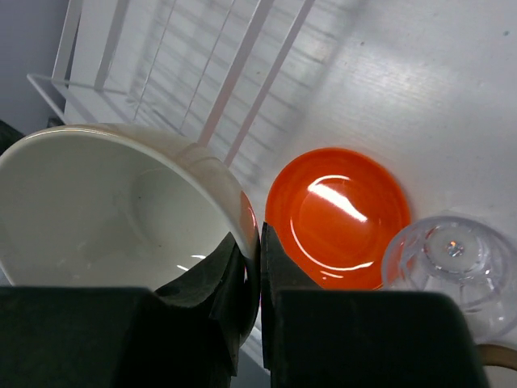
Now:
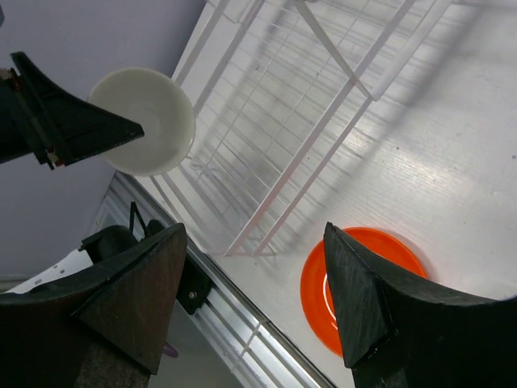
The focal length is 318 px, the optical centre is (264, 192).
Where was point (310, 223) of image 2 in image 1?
[269, 151]
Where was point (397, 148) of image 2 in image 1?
[362, 43]
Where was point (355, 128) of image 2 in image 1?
[308, 24]
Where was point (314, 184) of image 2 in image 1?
[266, 103]
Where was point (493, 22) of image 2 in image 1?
out of view
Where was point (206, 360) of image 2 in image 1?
hidden
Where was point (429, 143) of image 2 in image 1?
[400, 31]
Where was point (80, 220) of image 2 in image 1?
hidden
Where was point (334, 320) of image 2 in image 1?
[306, 255]
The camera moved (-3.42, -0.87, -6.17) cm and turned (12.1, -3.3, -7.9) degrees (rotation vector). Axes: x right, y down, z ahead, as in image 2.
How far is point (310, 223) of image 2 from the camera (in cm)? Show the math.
Same point in image 1: (269, 151)
Lens distortion: small
Corrected for the turn = (269, 151) rotated by (-12.1, 3.3, 7.9) degrees = (288, 221)
Shift in x = 288 − 310 = -22 px
Pixels from centre = 288 − 264 = 24 px
Depth = (focal length × move right − pixels from centre × move ahead) ÷ shift = (318 × (-3.42) − 24 × (-6.17)) ÷ (-22) = (-1087.56 − (-148.08)) ÷ (-22) = -939.48 ÷ (-22) = 42.7 cm
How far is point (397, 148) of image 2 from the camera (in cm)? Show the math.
Same point in image 1: (362, 43)
Lens distortion: small
Corrected for the turn = (362, 43) rotated by (-12.1, 3.3, 7.9) degrees = (389, 131)
Shift in y = 131 − 148 = -17 px
Pixels from centre = 131 − 192 = -61 px
Depth = (focal length × move down − pixels from centre × move ahead) ÷ shift = (318 × (-0.87) − (-61) × (-6.17)) ÷ (-17) = (-276.66 − 376.37) ÷ (-17) = -653.03 ÷ (-17) = 38.4 cm
